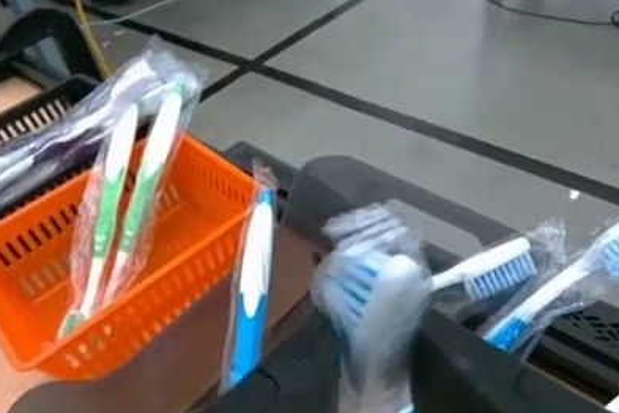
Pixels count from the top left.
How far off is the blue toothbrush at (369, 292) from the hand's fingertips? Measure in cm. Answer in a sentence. The distance from the fingertips to the blue toothbrush at (369, 292) is 2.0cm.
